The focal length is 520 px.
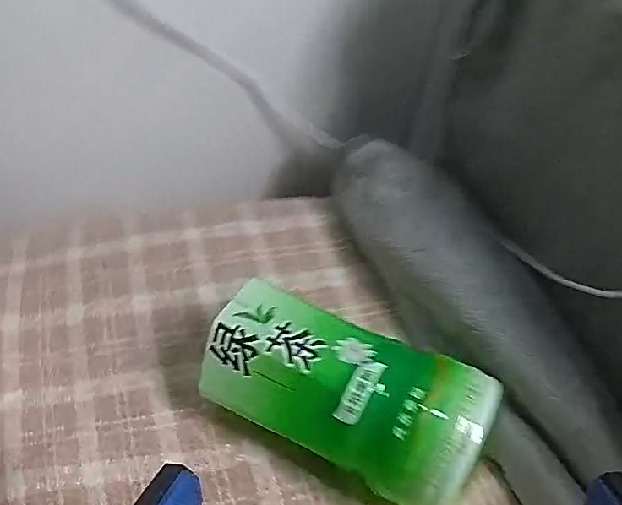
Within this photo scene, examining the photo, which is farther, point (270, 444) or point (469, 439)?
point (270, 444)

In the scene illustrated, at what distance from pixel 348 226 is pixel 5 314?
216 millimetres

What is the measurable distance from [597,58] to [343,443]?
0.21m

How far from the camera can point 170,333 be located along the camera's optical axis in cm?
26.8

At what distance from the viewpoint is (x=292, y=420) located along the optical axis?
7.73 inches

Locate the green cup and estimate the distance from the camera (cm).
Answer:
(351, 395), 18.8 cm

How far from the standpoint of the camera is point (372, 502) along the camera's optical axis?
211 mm

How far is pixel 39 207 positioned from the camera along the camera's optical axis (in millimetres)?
355

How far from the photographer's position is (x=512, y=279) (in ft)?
0.85

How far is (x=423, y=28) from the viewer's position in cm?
35.1

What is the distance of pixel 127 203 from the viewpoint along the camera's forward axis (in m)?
0.38

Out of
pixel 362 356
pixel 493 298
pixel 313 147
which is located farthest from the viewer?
pixel 313 147

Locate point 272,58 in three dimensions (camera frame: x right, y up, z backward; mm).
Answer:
(-29, 133, -341)

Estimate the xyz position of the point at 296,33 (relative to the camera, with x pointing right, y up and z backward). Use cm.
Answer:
(-1.4, 14.9, -33.2)

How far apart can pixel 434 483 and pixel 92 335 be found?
189mm

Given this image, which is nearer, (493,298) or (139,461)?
(139,461)

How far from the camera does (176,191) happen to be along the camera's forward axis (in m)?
0.39

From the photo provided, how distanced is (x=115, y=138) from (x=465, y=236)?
24.3 cm
